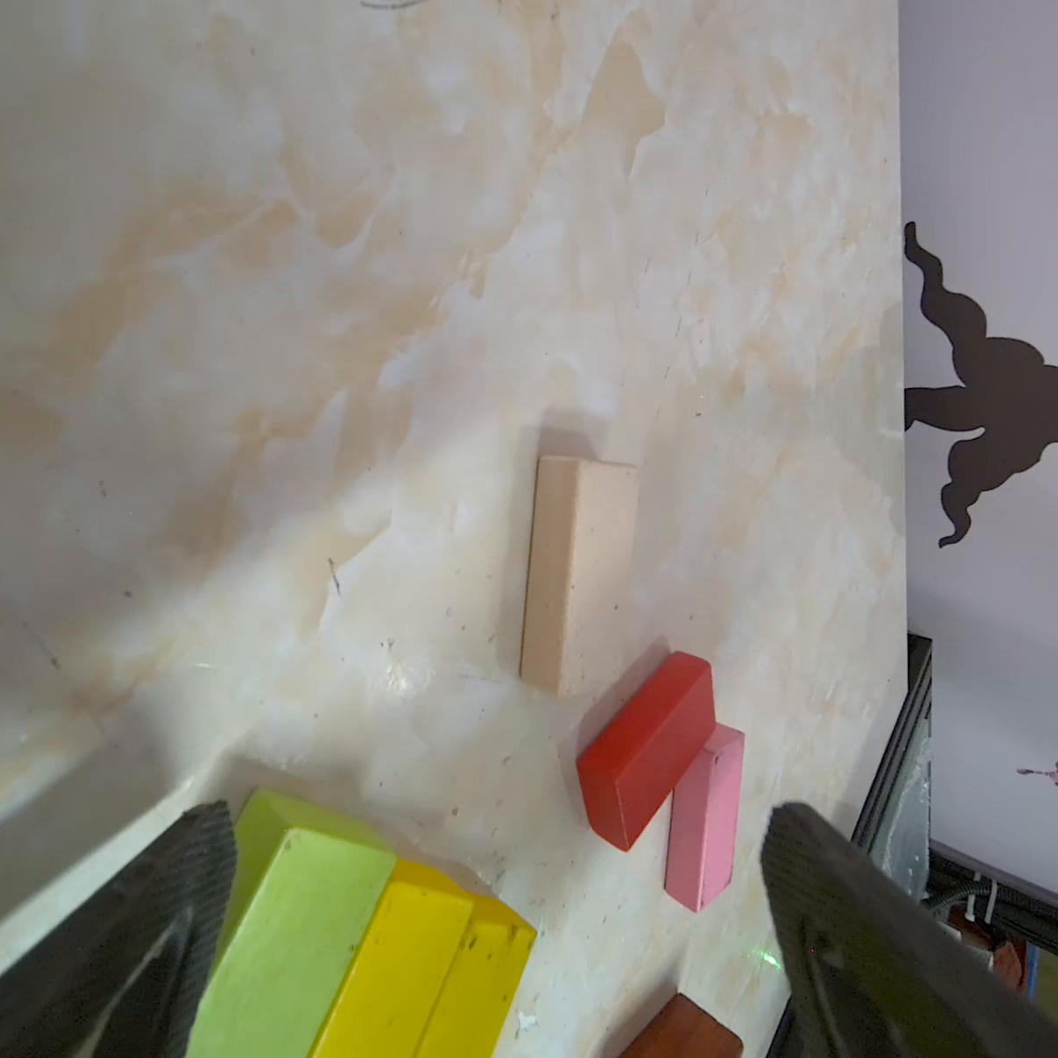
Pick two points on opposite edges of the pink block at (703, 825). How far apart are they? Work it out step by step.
Real size ≈ 6.3 cm
Edge pixels: (697, 911), (710, 736)
Size in pixels = sqrt((710 - 697)^2 + (911 - 736)^2) = 175 px
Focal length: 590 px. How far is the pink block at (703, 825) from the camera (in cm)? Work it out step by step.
Distance = focal length * real size / size in pixels = 590 * 6.3 / 175 = 21.2 cm
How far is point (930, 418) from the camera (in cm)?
48.4
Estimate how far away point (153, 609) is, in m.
0.093
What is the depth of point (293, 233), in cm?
10.2
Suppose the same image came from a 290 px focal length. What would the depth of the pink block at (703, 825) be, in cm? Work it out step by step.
Distance = focal length * real size / size in pixels = 290 * 6.3 / 175 = 10.4 cm
